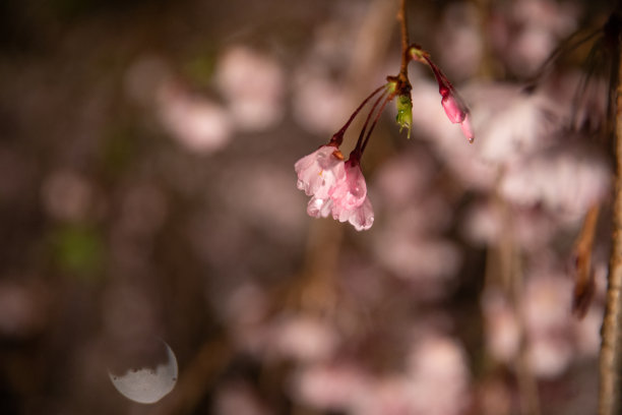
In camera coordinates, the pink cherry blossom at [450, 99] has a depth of 18 centimetres.
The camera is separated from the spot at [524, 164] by 24 centimetres.
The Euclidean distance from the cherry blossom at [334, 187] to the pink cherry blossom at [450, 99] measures 4 centimetres.
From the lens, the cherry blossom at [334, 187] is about 19 centimetres away.
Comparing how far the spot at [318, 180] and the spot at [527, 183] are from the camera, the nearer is the spot at [318, 180].
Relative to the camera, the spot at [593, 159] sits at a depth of 22 centimetres.
